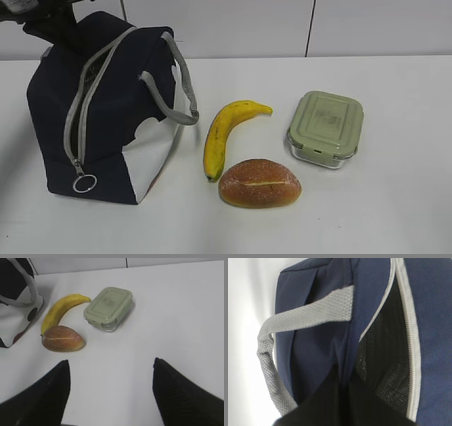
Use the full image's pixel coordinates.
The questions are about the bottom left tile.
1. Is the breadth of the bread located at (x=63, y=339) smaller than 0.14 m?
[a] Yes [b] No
a
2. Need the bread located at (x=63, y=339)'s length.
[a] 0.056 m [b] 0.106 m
b
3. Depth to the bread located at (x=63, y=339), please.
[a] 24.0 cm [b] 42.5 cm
b
